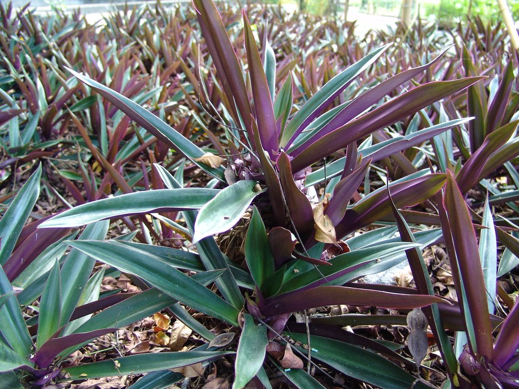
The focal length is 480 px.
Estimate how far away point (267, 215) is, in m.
0.68
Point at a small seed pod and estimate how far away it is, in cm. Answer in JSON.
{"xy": [417, 336], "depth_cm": 60.3}
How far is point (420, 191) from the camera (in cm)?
59.7
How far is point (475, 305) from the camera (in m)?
0.56
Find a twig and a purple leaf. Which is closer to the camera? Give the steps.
Twig: at (298, 350), depth: about 64.4 cm
Purple leaf: at (377, 120), depth: about 58.4 cm
Comparison: 58.4 < 64.4
Answer: purple leaf
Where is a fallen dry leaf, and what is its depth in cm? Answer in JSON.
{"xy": [323, 226], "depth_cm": 56.6}
